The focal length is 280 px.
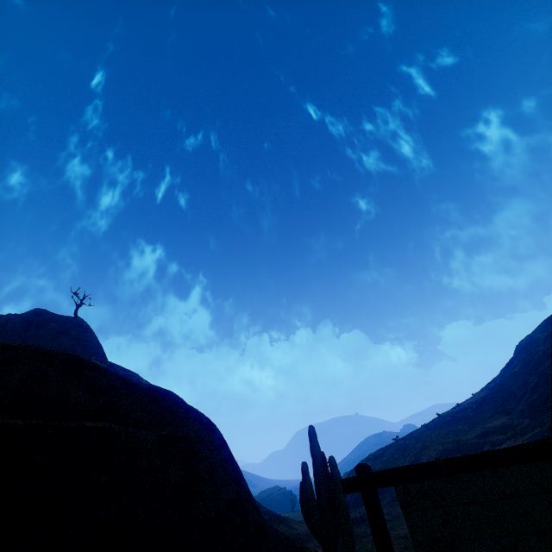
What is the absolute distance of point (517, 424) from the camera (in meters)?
21.2

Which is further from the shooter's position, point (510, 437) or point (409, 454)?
point (409, 454)

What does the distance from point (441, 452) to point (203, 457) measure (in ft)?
86.4

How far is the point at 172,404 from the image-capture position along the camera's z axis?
29.6ft

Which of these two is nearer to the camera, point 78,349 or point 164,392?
point 164,392

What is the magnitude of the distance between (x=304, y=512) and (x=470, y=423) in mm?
31608

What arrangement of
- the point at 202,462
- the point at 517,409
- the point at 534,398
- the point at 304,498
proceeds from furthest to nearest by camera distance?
the point at 517,409
the point at 534,398
the point at 304,498
the point at 202,462

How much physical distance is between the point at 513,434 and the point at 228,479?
2373cm

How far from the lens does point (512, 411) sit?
2573 centimetres

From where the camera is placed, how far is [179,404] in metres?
9.16

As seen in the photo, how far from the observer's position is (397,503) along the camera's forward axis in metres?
22.8

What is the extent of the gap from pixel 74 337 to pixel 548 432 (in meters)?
37.0

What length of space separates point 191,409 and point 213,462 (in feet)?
7.12

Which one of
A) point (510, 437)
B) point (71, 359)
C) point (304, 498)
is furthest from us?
point (510, 437)

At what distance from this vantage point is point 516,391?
29.4 metres

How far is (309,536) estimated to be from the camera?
1741 centimetres

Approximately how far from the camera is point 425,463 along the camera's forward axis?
2.98 meters

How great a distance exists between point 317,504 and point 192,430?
5179mm

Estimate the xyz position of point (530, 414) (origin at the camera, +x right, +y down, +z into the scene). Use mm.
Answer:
(19528, 10643, 21219)

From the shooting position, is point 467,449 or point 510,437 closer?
point 510,437

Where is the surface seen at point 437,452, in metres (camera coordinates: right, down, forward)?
(14.64, 15.97, 24.98)

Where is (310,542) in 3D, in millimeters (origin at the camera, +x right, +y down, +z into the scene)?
(2027, 15440, 16016)

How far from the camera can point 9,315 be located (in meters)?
28.5
